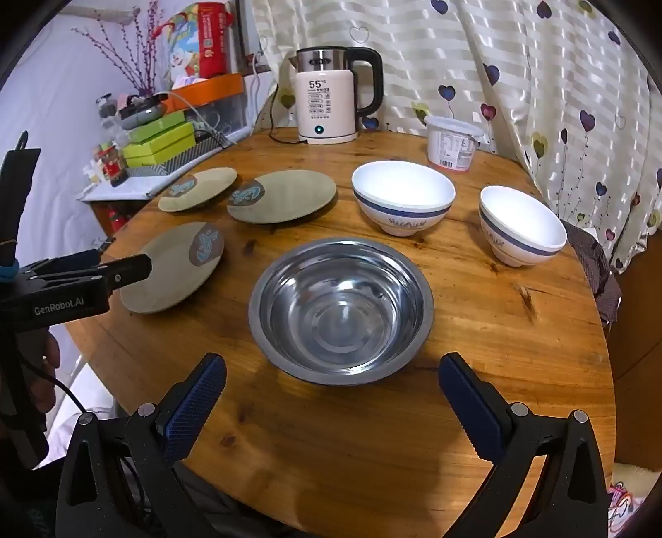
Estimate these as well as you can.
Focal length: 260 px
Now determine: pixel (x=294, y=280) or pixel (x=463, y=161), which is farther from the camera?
Pixel (x=463, y=161), I'd say.
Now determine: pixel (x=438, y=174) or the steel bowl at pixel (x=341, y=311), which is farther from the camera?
Pixel (x=438, y=174), I'd say.
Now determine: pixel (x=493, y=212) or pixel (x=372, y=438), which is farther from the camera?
Pixel (x=493, y=212), I'd say.
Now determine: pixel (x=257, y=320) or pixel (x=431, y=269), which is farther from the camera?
Pixel (x=431, y=269), I'd say.
